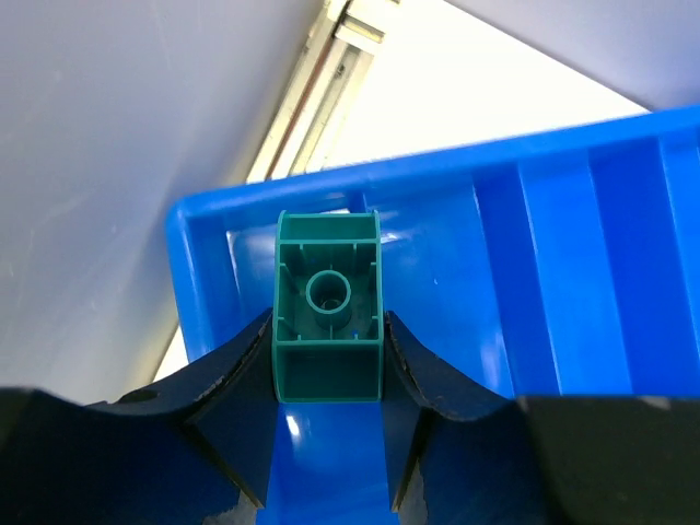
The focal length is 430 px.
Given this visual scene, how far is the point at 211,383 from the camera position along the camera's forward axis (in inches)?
3.20

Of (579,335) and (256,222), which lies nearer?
(256,222)

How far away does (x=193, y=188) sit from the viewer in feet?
0.687

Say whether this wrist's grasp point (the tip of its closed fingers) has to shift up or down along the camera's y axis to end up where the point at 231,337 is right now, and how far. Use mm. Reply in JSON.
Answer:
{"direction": "down", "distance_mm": 20}

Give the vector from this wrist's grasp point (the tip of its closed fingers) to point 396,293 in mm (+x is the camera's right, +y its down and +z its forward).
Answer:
(36, 0, 121)

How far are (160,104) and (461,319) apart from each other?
0.682 feet

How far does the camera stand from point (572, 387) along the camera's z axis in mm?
282

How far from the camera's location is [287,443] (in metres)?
0.267

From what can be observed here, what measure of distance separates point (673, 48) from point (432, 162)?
0.578 feet

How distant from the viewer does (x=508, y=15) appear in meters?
0.272

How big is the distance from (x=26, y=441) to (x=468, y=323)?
262mm

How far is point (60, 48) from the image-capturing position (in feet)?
0.310

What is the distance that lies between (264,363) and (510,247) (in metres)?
0.183

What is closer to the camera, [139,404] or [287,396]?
[139,404]

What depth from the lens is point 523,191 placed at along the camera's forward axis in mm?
219

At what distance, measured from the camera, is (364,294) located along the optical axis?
0.474 feet

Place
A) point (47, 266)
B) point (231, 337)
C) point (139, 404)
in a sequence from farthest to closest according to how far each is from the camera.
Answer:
point (231, 337)
point (47, 266)
point (139, 404)

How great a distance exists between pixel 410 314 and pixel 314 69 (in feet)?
0.594

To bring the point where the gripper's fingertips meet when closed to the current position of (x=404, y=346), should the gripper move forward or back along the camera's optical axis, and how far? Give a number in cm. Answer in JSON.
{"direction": "back", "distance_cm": 4.4}

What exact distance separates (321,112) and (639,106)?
0.220 meters

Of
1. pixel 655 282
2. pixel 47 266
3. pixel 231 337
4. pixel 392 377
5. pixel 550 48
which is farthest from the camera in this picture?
pixel 550 48

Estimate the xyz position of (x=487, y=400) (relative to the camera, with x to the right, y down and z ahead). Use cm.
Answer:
(2.3, 2.3, 7.2)

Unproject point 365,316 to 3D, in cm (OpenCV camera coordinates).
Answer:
(0.6, 1.7, 14.3)

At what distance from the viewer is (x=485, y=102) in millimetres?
282

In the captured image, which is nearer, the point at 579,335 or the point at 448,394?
the point at 448,394

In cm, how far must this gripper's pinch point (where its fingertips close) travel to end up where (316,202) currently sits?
7.2

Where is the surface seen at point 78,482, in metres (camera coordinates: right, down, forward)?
(-0.026, 0.021, 0.041)
